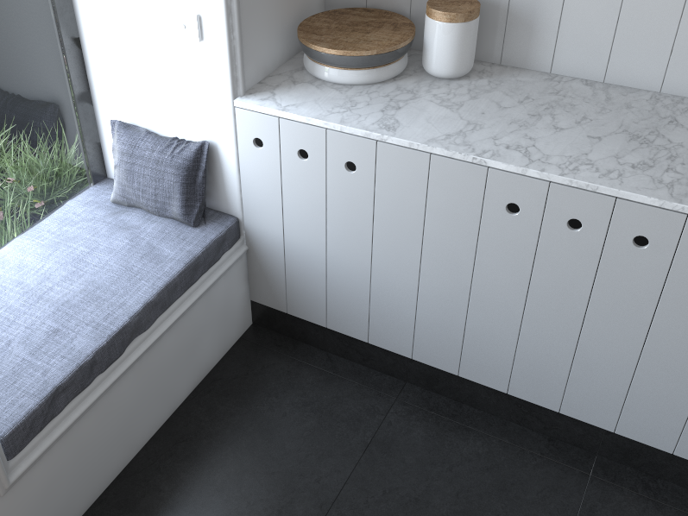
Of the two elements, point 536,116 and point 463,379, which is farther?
point 463,379

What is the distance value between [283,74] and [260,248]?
0.57 metres

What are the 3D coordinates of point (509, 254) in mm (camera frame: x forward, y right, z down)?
(2068, 436, -9)

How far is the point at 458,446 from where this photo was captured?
92.2 inches

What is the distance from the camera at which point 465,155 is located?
1.96m

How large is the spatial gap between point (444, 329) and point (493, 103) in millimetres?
676

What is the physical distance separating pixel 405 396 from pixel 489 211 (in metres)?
0.76

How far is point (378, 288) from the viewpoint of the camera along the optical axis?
2.35m

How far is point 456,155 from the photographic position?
1971 millimetres

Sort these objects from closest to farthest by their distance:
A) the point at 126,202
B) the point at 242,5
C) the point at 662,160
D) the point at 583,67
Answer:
the point at 662,160, the point at 242,5, the point at 583,67, the point at 126,202

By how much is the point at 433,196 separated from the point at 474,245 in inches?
6.9

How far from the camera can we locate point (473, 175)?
1.98 metres

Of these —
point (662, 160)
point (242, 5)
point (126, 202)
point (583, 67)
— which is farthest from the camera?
point (126, 202)

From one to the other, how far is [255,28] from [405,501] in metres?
1.42

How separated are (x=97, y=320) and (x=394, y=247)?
87cm

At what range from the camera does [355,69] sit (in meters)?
2.24

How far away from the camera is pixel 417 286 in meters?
2.28

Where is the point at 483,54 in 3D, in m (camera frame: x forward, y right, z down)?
(2.40, 0.43, -0.63)

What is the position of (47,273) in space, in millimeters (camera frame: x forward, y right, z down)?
(2206, -883, 46)

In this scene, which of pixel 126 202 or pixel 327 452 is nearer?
pixel 327 452

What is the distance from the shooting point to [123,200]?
2473 millimetres

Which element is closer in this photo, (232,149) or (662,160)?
(662,160)

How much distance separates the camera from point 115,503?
2147 millimetres
